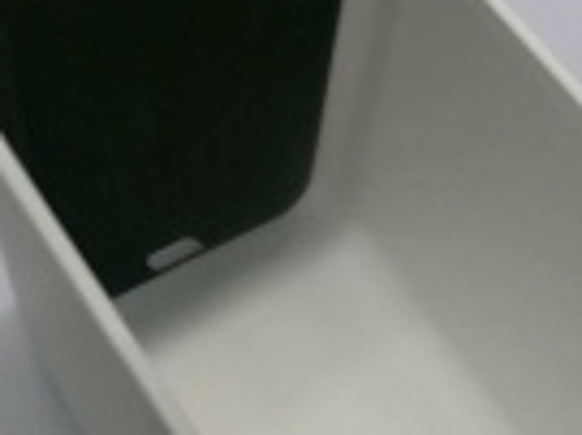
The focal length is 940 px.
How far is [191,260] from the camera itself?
24.3cm

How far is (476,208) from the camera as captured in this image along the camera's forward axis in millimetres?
205

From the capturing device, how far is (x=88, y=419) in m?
0.20

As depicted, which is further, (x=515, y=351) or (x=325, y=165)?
(x=325, y=165)

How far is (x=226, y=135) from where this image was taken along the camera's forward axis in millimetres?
214

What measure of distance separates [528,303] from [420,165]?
0.135ft

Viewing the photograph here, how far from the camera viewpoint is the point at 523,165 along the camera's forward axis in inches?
7.32

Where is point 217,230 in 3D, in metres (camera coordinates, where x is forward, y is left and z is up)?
(0.239, 0.018, -0.003)

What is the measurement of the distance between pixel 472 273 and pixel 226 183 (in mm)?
62

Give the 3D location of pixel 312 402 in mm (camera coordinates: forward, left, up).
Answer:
(226, -6, -45)

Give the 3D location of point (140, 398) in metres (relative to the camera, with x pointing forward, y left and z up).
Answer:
(0.132, 0.021, -0.025)

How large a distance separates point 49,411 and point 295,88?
0.306 ft

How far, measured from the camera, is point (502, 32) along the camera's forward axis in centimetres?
17.7

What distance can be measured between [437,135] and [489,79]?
0.03m

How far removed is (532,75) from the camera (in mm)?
174

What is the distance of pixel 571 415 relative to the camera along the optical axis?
20.2cm

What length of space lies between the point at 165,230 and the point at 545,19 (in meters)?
0.17

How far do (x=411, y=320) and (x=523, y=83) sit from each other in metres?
0.08

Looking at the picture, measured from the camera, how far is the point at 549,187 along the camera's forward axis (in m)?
0.18
